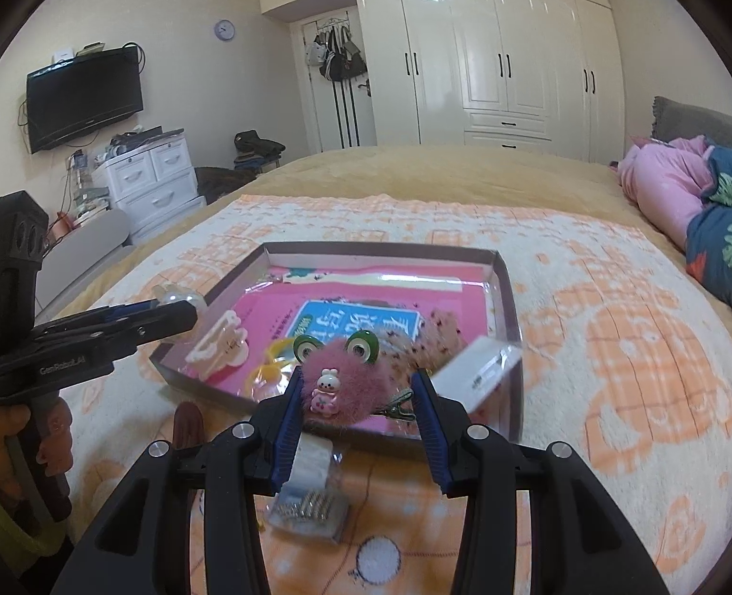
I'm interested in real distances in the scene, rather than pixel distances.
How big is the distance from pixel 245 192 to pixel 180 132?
0.98m

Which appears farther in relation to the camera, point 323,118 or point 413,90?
point 323,118

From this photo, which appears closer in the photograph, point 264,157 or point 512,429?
point 512,429

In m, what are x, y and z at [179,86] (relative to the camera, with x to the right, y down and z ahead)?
(-1.316, -1.522, 1.352)

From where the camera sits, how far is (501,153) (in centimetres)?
118.4

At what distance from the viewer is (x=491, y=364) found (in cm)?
17.7

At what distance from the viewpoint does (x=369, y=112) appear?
2.69 m

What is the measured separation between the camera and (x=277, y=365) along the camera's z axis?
229 mm

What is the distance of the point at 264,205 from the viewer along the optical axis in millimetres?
684

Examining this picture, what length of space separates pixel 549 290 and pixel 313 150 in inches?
137.74

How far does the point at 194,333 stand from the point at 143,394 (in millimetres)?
147

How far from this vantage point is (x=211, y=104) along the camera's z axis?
5.550 feet

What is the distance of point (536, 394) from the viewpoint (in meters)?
0.19

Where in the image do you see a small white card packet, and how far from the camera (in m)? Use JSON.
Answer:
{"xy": [477, 371], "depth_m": 0.177}

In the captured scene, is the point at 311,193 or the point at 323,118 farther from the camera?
the point at 323,118

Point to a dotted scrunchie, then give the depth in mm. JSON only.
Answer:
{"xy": [435, 333], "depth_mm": 215}

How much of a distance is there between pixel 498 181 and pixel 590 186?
15.67 inches

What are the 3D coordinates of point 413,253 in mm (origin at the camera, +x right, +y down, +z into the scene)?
(55, -51, 334)

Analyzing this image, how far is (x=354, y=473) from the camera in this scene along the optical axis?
16.4cm
